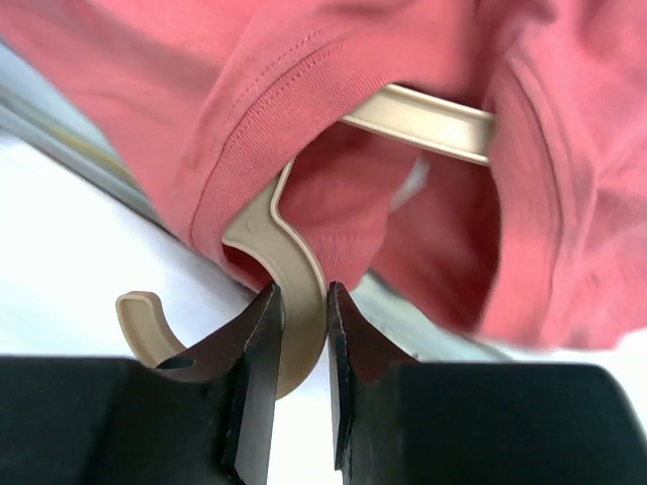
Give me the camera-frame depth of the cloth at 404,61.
120 millimetres.

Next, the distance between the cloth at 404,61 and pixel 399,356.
89 millimetres.

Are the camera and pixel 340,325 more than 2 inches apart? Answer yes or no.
Yes.

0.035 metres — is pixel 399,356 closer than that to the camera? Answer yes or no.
No.

